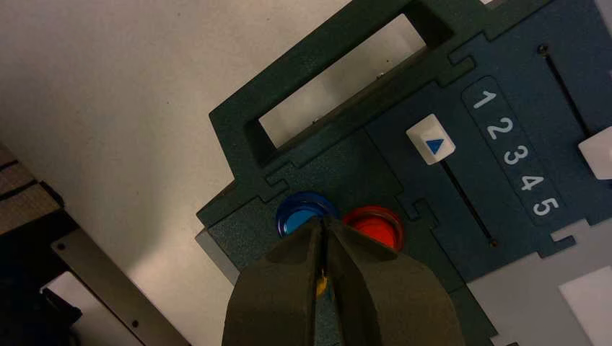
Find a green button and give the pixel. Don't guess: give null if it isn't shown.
null
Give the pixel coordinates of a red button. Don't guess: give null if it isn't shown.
x=376, y=222
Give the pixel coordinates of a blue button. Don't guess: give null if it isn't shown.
x=296, y=213
